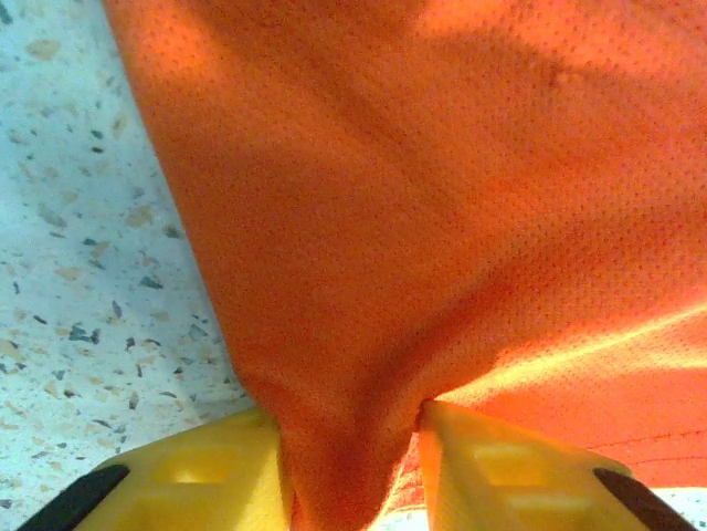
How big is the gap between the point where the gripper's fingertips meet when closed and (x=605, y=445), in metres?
0.060

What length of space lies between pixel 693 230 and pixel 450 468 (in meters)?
0.059

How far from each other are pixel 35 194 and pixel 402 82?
61 mm

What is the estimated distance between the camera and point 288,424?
79mm

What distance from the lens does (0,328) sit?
7.8 centimetres

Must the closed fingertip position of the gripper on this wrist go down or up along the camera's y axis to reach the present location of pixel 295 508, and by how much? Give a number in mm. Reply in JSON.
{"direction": "down", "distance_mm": 17}

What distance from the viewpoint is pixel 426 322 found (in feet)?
0.266

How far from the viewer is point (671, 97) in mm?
68

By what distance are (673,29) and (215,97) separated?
69 mm

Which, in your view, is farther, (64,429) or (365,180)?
(64,429)

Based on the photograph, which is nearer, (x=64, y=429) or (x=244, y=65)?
(x=244, y=65)

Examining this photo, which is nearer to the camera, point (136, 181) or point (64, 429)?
point (136, 181)

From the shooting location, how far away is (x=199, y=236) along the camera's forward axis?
7.2cm

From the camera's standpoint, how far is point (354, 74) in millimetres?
63

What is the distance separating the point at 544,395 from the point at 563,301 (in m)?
0.027

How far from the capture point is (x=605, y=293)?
3.07 inches

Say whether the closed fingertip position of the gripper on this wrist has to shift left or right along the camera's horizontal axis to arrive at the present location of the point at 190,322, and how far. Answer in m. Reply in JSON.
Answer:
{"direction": "left", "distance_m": 0.032}

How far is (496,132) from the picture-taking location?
0.223 feet

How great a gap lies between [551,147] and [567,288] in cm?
2.5

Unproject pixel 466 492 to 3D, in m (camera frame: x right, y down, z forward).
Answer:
(0.015, 0.031, 0.058)

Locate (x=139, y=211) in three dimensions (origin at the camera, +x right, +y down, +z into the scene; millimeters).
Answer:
(-36, -9, 71)

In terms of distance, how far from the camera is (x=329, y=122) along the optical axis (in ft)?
0.217

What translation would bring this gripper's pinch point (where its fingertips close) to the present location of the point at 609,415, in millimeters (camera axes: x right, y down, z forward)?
(58, 0, 5)

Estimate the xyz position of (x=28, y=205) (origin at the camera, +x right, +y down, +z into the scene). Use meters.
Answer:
(-0.053, -0.010, 0.069)

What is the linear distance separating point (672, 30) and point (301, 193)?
0.062m
